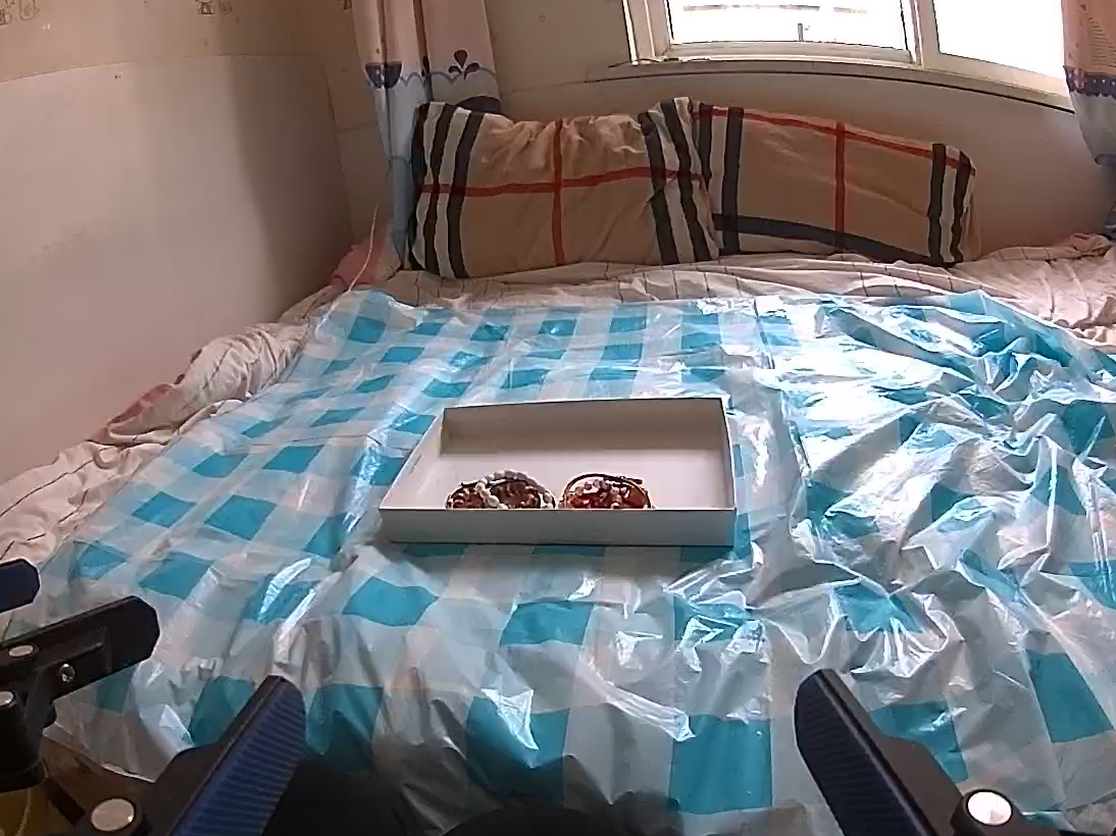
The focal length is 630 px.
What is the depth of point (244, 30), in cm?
96.2
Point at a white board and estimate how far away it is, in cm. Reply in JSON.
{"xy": [181, 216], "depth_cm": 93.7}
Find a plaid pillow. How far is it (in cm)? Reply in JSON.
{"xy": [509, 198], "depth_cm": 114.2}
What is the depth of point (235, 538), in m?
0.535
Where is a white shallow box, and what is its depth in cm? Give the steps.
Location: (662, 441)
Endpoints: (400, 472), (731, 472)
Apparent span = 731 - 400 = 331 px
Physical span ≈ 30.4 cm
Depth = focal length * physical span / apparent span = 630 * 30.4 / 331 = 57.9 cm
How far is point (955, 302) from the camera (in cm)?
78.4
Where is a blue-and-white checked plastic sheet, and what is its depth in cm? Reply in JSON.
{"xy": [997, 520], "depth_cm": 40.1}
